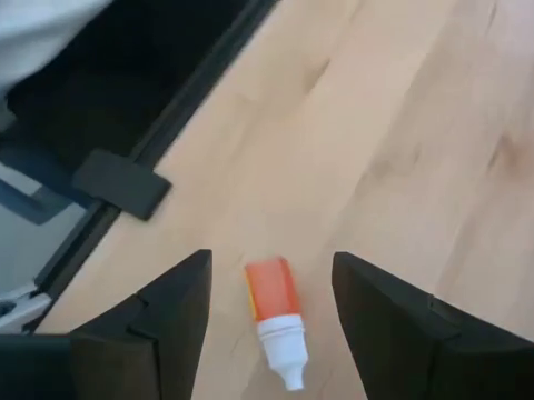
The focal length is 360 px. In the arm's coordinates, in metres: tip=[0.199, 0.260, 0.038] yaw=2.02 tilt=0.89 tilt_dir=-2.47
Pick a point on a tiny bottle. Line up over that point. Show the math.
Tiny bottle: at (268, 277)
Where the gripper would land: (296, 292)
Error right in the picture ≈ -0.010 m
Error up in the picture ≈ 0.007 m
Picture right, in the arm's axes = (cos(yaw), sin(yaw)) = (cos(2.02), sin(2.02)) = (-0.434, 0.901)
Picture up, in the arm's axes = (-sin(yaw), cos(yaw)) = (-0.901, -0.434)
Move = error right × picture right + error up × picture up = -0.010 × (-0.434, 0.901) + 0.007 × (-0.901, -0.434) = (-0.002, -0.012) m
Goal = tip + move = (0.199, 0.260) + (-0.002, -0.012) = (0.197, 0.248) m
Length of the move = √((-0.002)² + (-0.012)²) = 0.012 m
Lined up to begin with (within 0.02 m)? 0.012 < 0.02, so yes
